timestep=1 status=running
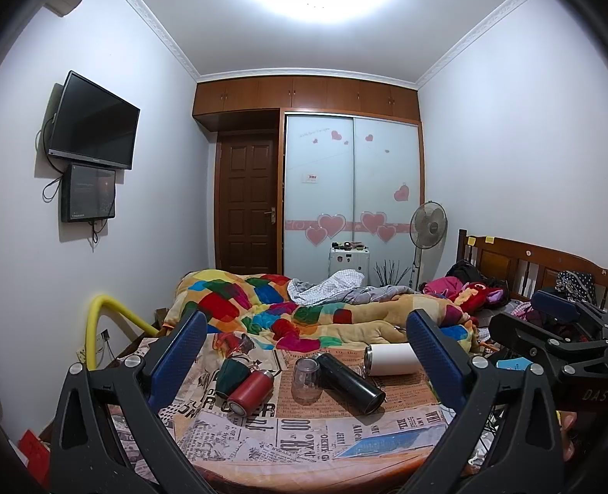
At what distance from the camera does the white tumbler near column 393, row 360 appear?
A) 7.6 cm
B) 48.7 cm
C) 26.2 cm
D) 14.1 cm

B)

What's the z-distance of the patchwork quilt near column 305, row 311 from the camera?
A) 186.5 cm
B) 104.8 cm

B)

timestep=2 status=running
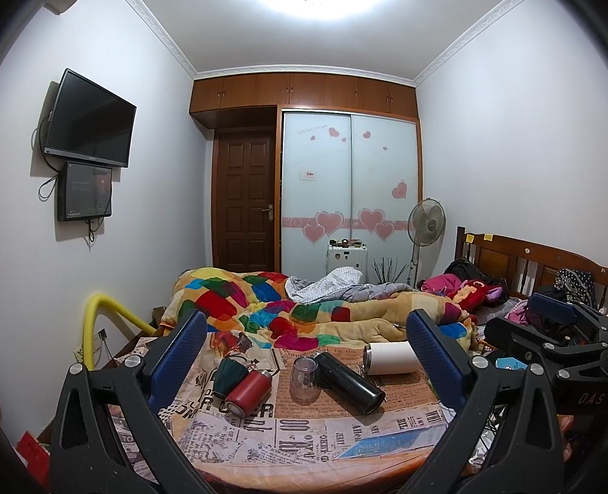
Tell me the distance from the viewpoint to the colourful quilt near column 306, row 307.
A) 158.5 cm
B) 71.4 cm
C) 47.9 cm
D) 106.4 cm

D)

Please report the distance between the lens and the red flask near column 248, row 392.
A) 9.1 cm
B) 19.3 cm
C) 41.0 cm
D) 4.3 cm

C)

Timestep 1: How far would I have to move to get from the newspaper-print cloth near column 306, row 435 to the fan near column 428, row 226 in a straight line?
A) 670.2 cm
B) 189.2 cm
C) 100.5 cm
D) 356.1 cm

B)

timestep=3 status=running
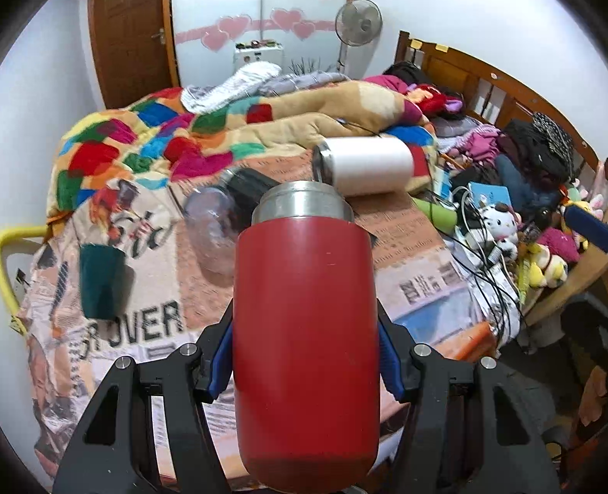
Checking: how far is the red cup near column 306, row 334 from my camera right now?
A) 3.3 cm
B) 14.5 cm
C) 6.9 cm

C)

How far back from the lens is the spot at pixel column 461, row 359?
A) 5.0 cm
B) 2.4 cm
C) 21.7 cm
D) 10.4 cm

C)

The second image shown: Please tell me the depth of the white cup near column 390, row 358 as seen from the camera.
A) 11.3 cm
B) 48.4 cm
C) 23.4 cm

B)

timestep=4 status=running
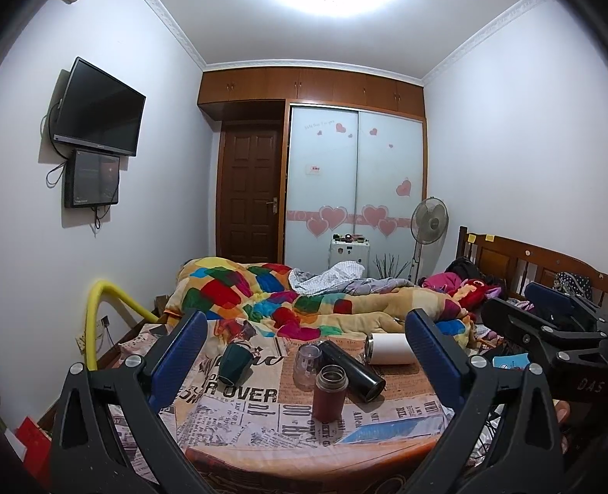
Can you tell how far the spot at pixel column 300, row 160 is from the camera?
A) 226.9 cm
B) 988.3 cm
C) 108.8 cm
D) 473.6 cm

A)

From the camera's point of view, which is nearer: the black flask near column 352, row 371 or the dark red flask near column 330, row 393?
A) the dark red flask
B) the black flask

A)

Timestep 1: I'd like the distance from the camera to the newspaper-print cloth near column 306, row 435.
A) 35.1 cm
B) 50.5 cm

A)

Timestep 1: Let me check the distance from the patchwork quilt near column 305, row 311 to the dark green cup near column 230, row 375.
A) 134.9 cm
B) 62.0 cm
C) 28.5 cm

B)

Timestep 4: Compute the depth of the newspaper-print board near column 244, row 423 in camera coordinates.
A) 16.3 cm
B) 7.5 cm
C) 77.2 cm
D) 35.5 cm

D)

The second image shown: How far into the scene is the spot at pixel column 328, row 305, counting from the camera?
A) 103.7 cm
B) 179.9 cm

A)

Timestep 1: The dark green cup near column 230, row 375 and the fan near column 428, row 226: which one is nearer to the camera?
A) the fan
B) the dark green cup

B)

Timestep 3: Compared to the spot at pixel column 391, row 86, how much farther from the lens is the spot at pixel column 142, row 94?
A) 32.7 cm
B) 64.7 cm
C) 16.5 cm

B)

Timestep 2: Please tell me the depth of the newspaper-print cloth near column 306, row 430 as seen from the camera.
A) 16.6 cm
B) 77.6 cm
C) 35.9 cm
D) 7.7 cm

C)

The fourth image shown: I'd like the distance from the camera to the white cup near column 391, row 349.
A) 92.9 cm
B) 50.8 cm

B)

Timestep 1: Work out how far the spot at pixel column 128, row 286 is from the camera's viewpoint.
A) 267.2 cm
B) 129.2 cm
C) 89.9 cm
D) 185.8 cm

B)

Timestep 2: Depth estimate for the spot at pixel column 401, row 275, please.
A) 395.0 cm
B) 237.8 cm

B)

